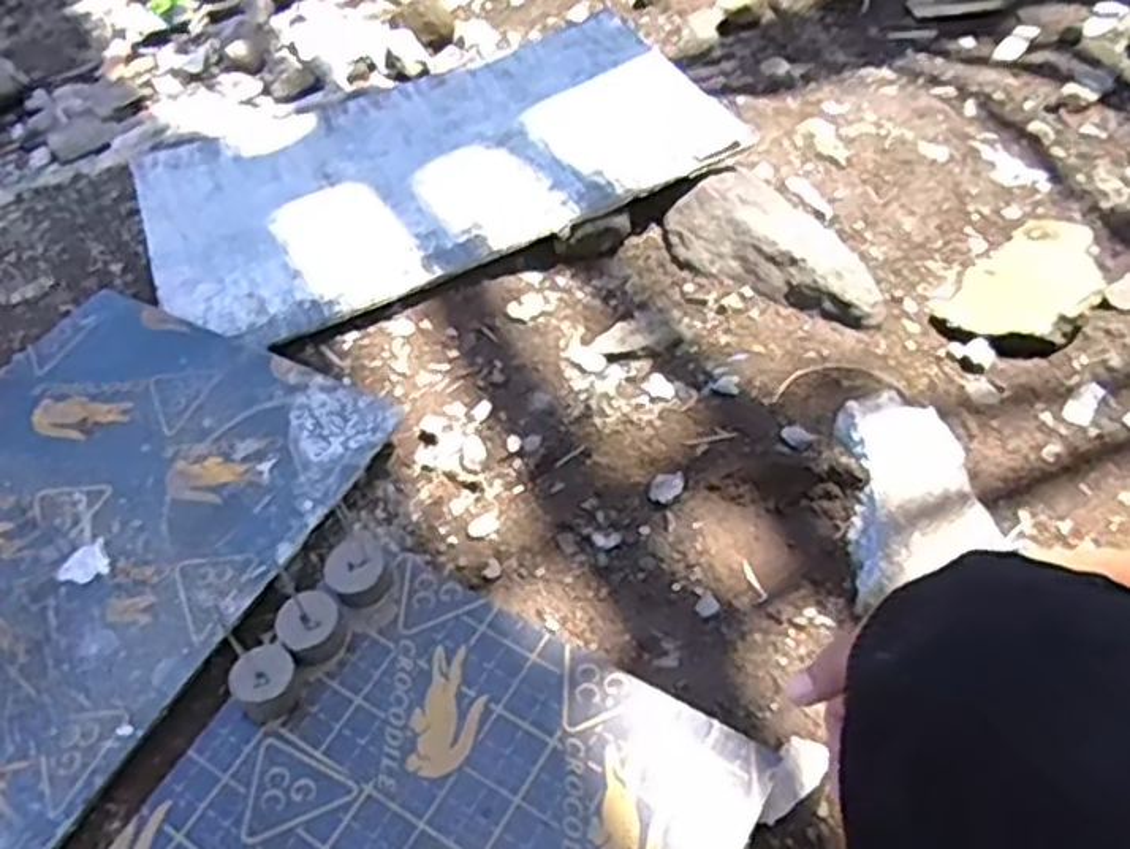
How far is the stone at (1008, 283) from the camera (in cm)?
111.2
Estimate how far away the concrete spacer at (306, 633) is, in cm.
82.1
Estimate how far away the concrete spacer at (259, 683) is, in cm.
79.6
